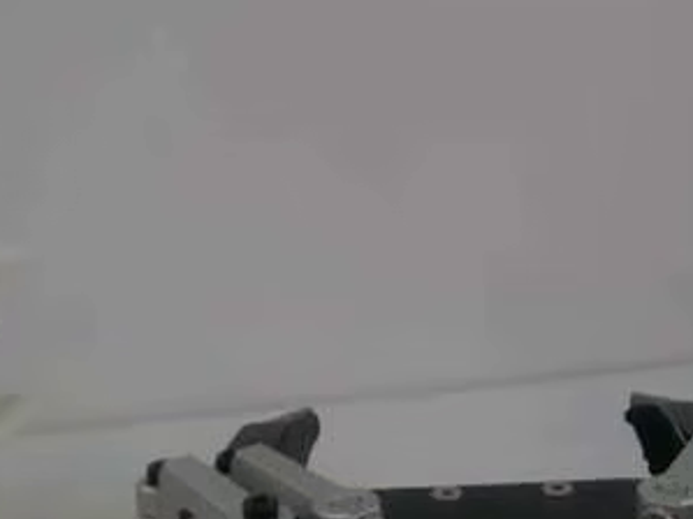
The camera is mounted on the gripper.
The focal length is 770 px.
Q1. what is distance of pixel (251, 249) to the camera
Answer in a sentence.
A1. Pixel (251, 249) lies at roughly 62.7 cm from the camera.

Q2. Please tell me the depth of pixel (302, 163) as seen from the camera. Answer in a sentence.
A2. Relative to the camera, pixel (302, 163) sits at a depth of 60.4 cm.

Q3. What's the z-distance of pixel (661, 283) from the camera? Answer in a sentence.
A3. From the lens, pixel (661, 283) is about 58.3 cm away.

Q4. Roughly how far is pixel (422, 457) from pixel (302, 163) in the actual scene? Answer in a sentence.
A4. Going straight from pixel (422, 457) to pixel (302, 163) covers 24.2 cm.

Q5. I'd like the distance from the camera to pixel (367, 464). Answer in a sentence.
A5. Pixel (367, 464) lies at roughly 52.3 cm from the camera.

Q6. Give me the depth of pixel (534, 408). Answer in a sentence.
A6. Seen from the camera, pixel (534, 408) lies at a depth of 56.4 cm.

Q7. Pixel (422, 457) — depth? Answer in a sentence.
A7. Pixel (422, 457) lies at roughly 51.6 cm from the camera.

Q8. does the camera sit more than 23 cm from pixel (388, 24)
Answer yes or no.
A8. Yes.

